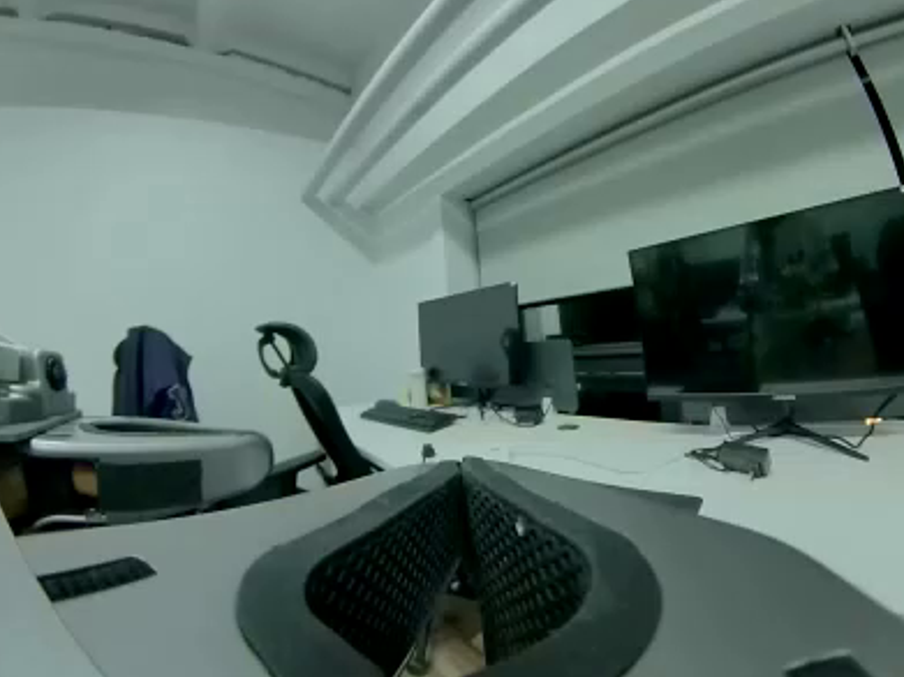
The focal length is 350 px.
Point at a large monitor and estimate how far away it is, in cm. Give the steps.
Pixel: (472, 331)
Opposite edges: (469, 292), (469, 384)
Size in pixels = 384 − 292 = 92 px
Physical size ≈ 34.7 cm
Depth = focal length × physical size ÷ size in pixels = 350 × 34.7 ÷ 92 = 132.0 cm
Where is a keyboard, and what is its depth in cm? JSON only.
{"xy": [389, 412], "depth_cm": 124.5}
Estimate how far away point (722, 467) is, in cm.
51.5
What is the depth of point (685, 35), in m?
0.772
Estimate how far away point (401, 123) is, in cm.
142.7
